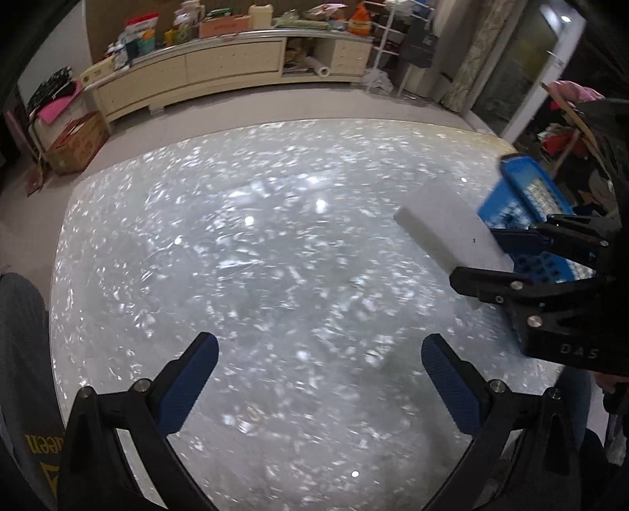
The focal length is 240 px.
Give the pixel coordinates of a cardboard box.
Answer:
(75, 144)

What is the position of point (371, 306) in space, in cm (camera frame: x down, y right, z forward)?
(4.3, 5.4, 23.8)

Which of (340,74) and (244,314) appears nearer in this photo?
(244,314)

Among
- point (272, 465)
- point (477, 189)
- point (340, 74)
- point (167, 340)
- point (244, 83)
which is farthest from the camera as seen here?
point (340, 74)

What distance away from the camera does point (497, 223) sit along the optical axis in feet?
0.718

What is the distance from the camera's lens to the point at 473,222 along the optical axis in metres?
0.150

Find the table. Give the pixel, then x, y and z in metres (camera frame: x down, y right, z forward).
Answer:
(275,236), at (-0.029, -0.046, 0.256)

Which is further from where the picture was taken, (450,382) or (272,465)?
(272,465)

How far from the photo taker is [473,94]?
4.537ft

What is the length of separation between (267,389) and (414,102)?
6.796 ft

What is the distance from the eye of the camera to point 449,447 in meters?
0.177

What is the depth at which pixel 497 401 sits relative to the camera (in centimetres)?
5.3

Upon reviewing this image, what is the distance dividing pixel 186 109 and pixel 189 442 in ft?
4.931

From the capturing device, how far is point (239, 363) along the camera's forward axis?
0.194m

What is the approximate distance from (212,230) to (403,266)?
22.0 cm

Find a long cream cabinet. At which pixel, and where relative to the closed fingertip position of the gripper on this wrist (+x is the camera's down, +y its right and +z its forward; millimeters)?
(220, 67), offset (-1138, -548, 804)

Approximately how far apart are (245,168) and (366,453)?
35.9 centimetres

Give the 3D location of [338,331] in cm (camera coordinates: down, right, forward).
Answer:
(6.4, 2.0, 22.2)

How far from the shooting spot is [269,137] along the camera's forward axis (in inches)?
12.94

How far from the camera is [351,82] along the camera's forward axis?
1.369m
